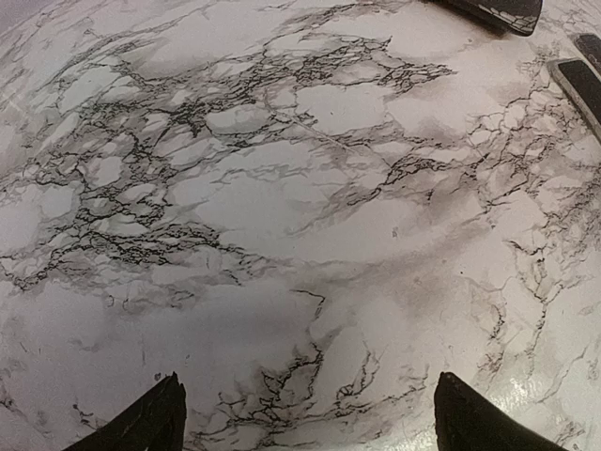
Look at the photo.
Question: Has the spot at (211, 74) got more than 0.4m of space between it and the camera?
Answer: No.

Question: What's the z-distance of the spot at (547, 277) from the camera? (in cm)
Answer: 16cm.

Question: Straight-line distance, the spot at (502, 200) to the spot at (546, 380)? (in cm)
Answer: 11cm.

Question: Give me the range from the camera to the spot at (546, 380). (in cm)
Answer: 14cm.

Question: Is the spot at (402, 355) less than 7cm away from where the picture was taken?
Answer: No.

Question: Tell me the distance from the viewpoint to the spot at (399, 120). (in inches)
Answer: 7in.

